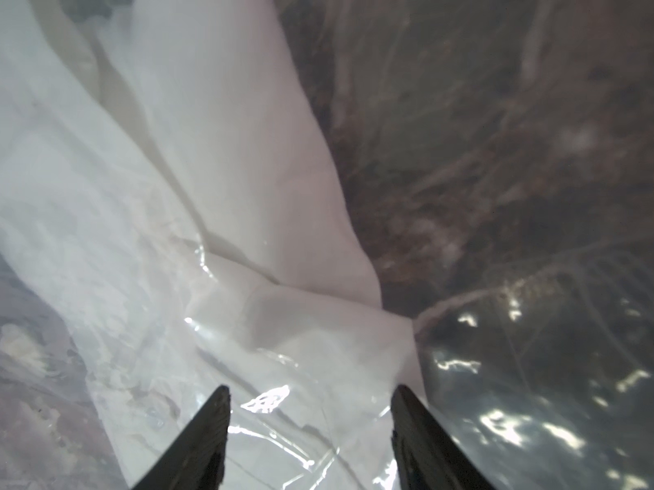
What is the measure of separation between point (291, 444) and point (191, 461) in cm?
8.6

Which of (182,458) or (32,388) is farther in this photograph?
(32,388)

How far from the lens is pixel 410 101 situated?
0.288 feet

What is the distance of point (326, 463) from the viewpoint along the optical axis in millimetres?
131

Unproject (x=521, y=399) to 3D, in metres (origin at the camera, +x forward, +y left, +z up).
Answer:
(0.106, -0.071, -0.053)

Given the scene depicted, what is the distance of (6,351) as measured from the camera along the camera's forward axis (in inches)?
10.03

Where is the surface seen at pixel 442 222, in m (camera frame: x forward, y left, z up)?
(0.096, -0.039, 0.007)

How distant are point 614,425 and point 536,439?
0.024 m

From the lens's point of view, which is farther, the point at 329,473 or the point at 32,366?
the point at 32,366

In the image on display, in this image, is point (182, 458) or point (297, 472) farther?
point (297, 472)

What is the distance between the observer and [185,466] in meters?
0.061

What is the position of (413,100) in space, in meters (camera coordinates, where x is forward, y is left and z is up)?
(0.087, -0.027, 0.042)

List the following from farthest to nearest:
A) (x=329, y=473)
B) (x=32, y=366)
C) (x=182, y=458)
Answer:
1. (x=32, y=366)
2. (x=329, y=473)
3. (x=182, y=458)

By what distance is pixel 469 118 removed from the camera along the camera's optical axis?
85 millimetres

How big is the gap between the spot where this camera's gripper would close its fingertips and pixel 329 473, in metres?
0.064

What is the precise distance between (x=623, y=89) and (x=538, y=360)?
0.256 feet

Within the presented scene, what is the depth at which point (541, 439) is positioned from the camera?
10.8 centimetres

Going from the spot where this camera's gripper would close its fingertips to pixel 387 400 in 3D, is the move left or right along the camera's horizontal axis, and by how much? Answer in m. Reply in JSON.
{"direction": "right", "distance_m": 0.030}

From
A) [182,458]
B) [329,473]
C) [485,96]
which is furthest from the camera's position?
[329,473]

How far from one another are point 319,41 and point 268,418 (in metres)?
0.151

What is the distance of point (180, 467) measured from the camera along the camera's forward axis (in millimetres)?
60

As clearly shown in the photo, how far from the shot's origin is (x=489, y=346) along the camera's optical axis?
104mm

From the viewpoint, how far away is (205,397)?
143 mm

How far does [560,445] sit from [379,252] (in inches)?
3.68

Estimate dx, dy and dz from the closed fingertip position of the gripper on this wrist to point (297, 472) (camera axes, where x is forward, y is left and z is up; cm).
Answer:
(4.4, 1.0, -5.8)

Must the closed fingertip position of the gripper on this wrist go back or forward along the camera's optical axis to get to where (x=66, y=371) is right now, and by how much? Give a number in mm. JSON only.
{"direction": "forward", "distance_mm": 128}

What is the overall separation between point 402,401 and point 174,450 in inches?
2.53
